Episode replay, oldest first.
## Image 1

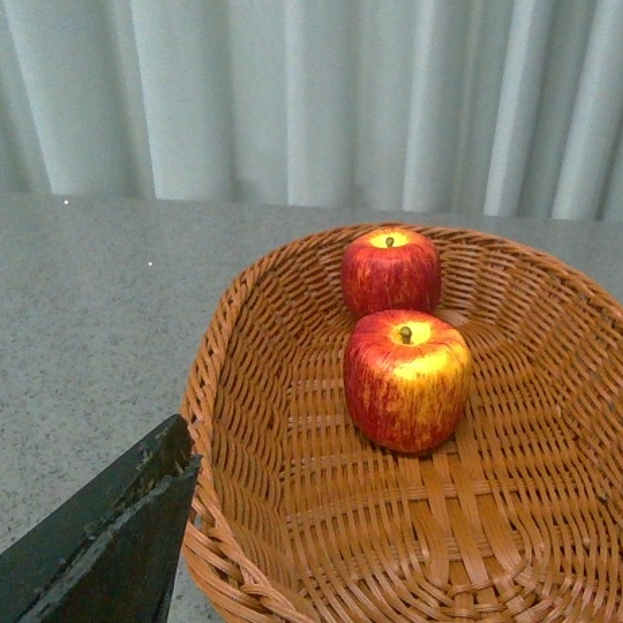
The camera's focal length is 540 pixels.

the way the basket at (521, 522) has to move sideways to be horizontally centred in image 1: left.
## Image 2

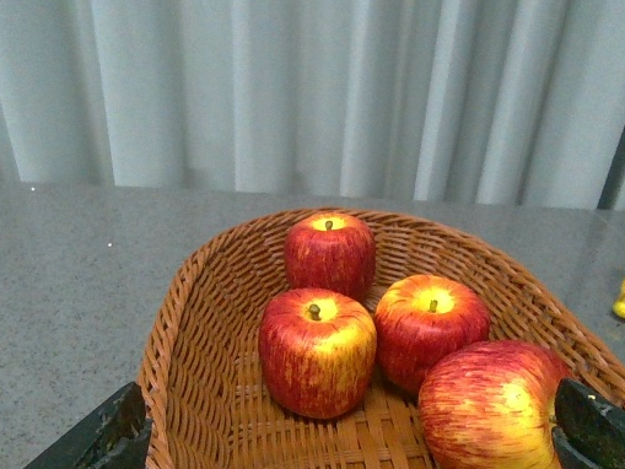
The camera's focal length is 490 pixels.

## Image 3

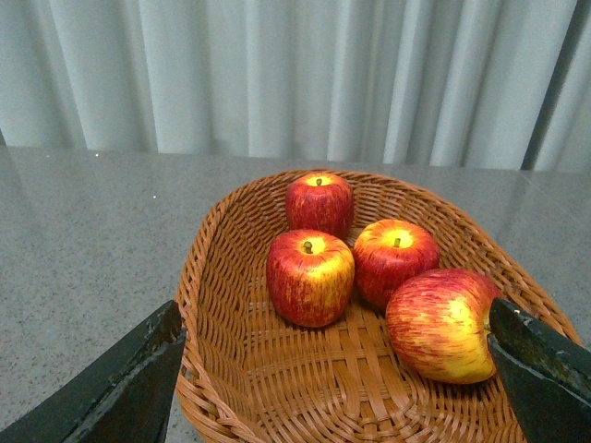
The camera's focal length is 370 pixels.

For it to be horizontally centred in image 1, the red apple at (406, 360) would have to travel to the left.
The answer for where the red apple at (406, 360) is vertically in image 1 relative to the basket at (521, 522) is up.
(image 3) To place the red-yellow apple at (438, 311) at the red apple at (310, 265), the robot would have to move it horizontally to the left in the image.
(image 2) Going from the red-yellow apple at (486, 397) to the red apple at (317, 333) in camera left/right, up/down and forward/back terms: 7.3 centimeters left, 2.4 centimeters up and 4.7 centimeters forward.
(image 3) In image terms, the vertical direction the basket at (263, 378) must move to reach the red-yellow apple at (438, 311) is up.
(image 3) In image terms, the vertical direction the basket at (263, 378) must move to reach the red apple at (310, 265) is up.
